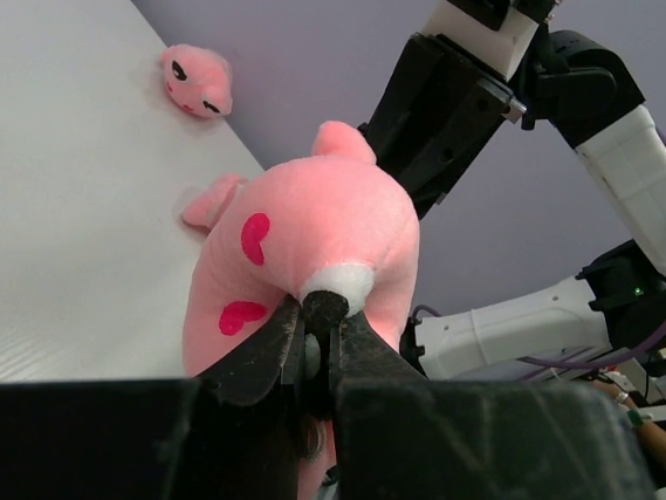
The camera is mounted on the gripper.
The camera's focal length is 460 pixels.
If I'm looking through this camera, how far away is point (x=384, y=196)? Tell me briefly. Point (x=384, y=196) has a depth from the camera of 5.1 in.
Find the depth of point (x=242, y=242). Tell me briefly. The depth at point (x=242, y=242) is 5.5 in.
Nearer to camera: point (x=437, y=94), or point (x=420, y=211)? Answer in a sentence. Comparing how far point (x=437, y=94) and point (x=420, y=211) are from the camera, the nearer is point (x=437, y=94).
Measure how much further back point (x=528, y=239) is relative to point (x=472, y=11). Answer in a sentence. The depth of point (x=528, y=239) exceeds that of point (x=472, y=11) by 20.0 in.
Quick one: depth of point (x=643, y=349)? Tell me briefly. From the lens, point (x=643, y=349) is about 17.0 in away.
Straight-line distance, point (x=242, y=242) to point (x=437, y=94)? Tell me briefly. The distance separating point (x=242, y=242) and point (x=437, y=94) is roughly 6.9 in.
